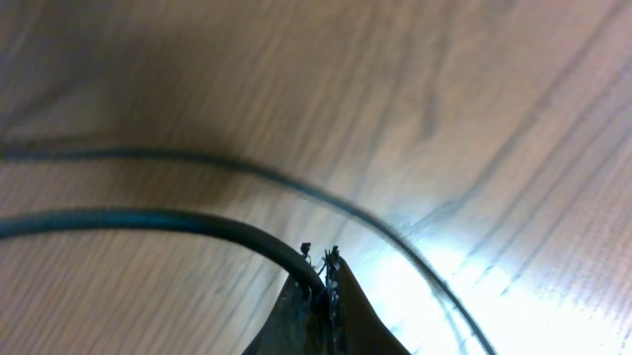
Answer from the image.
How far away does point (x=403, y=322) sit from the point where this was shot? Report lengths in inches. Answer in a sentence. Point (x=403, y=322) has a depth from the camera of 6.6 inches.
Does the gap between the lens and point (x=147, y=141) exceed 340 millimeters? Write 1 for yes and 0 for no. 0
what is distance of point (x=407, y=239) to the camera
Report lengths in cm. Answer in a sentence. From the viewpoint of this photo, point (x=407, y=239) is 16.4 centimeters away.
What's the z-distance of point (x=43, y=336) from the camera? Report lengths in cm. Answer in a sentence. Point (x=43, y=336) has a depth from the camera of 15.0 centimeters.
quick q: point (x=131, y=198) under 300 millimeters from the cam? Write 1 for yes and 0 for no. 1
